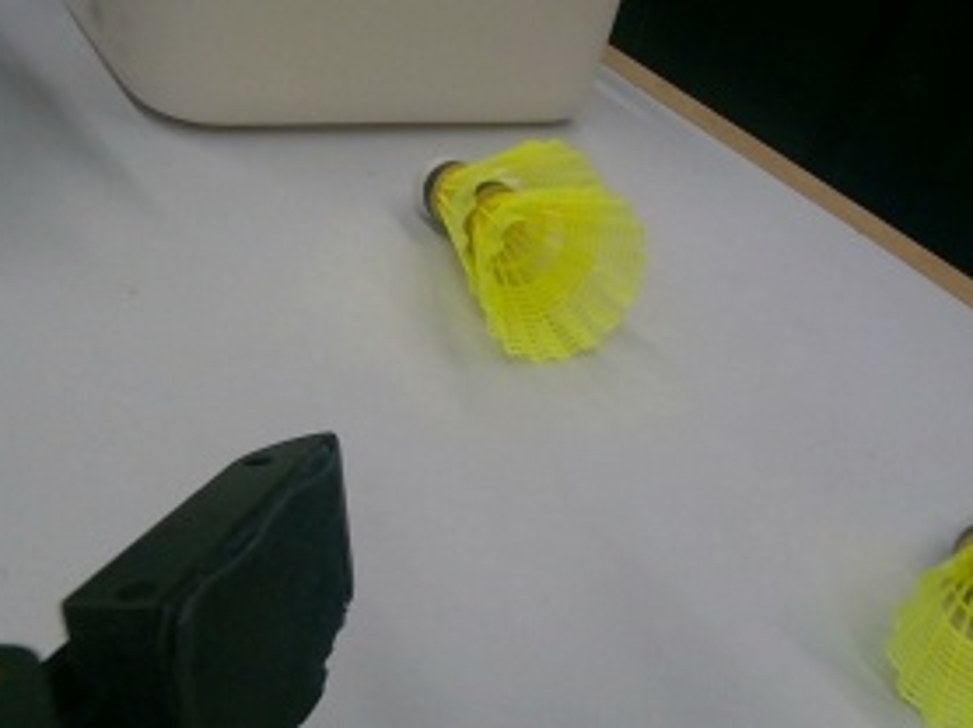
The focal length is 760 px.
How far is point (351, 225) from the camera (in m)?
0.304
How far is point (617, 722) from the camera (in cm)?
18.4
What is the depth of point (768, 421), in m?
0.292
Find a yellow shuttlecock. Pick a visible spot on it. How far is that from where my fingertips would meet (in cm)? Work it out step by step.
Where the fingertips would meet: pixel (664, 464), depth ≈ 11.2 cm
Yellow shuttlecock: pixel (547, 236), depth ≈ 29.4 cm
Forward = object depth - fingertip depth = 29.4 - 11.2 = 18.2 cm
Right of the fingertips ≈ -3.0 cm
Down from the fingertips ≈ -7.7 cm
Total distance = √(forward² + right² + down²) = √(18.2² + (-3.0)² + (-7.7)²) = 20.0 cm
